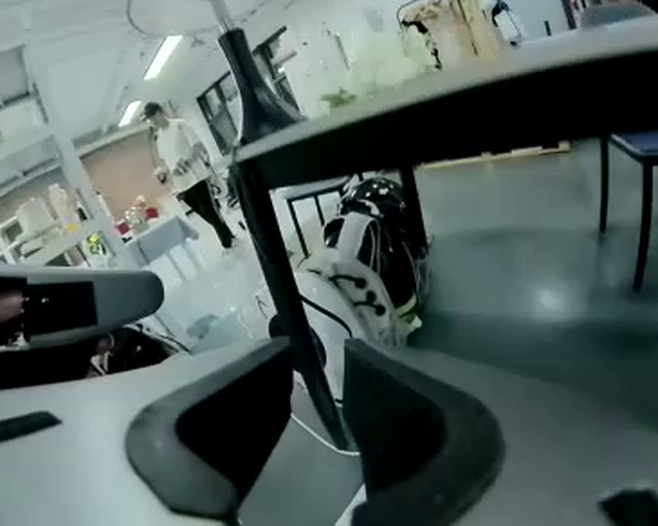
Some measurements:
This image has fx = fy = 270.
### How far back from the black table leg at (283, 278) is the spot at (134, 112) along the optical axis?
3.39m

